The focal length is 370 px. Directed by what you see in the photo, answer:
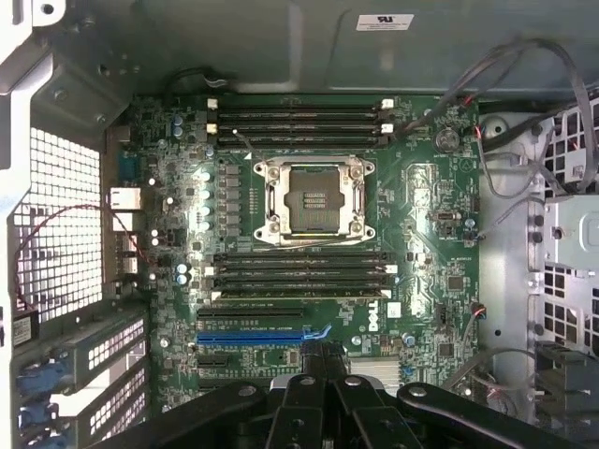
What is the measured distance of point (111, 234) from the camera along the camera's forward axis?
0.289m

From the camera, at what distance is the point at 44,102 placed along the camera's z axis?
7.71 inches

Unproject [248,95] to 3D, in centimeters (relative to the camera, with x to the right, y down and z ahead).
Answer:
(-4.3, -11.4, 31.4)

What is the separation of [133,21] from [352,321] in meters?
0.267

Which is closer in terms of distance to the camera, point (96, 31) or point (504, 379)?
point (96, 31)

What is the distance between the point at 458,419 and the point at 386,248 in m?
0.238

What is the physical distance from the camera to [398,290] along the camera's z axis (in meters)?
0.318

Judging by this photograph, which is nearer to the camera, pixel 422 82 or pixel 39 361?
pixel 39 361

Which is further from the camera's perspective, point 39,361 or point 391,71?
point 391,71

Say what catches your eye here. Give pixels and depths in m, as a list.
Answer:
- green motherboard [411, 215]: 0.318 m

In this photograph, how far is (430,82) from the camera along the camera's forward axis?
0.299 metres

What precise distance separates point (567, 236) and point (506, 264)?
8.8cm

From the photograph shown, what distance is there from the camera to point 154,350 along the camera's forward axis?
31.6cm

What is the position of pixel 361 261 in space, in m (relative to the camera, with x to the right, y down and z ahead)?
(0.054, 0.028, 0.314)

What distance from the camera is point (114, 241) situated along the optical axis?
0.294m

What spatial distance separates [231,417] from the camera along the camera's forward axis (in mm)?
87

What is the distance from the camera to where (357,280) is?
0.314 meters

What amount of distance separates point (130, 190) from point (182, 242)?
0.060 metres
